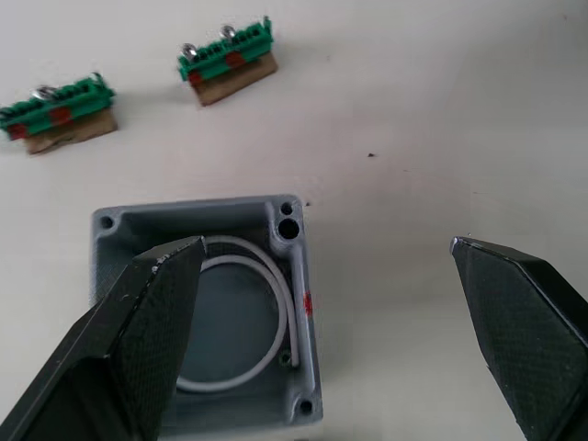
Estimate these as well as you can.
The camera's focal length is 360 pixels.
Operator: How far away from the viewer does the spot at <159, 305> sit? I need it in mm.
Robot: 70 mm
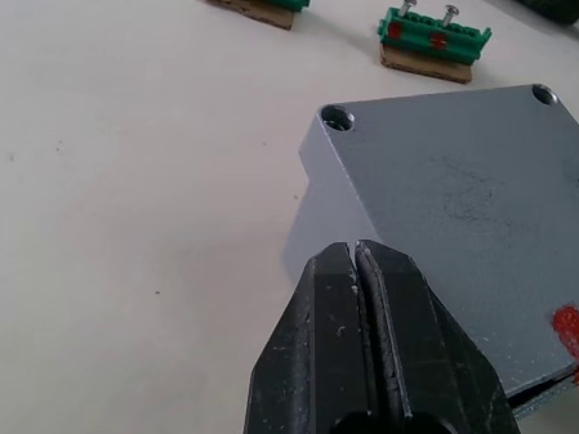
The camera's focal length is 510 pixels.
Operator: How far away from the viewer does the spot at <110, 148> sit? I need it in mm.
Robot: 167 mm
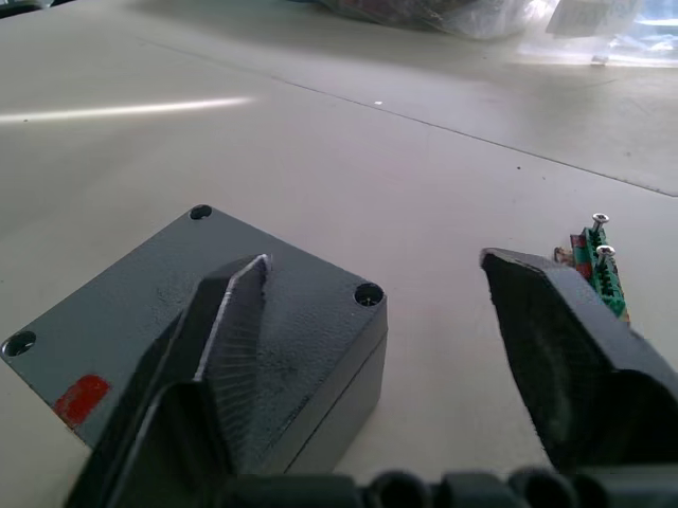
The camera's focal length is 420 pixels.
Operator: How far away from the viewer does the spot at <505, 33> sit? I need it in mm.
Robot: 381 mm
